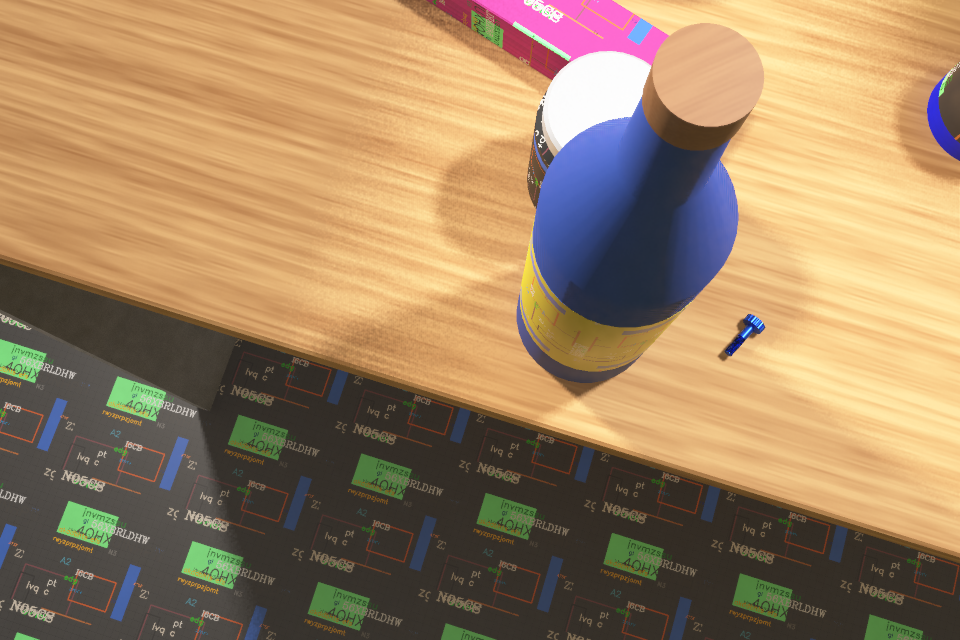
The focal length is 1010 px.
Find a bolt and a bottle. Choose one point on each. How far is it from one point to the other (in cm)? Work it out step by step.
Bolt: pixel (745, 333), depth ~ 55.5 cm
Bottle: pixel (638, 211), depth ~ 33.4 cm
Offset across the image ~ 10.3 cm
Depth offset = 55.5 - 33.4 = 22.1 cm
Distance = sqrt(offset across the image**2 + depth offset**2) = sqrt(10.3**2 + 22.1**2) = 24.4 cm
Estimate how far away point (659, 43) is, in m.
0.56
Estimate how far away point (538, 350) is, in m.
0.53
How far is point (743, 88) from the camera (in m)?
0.27
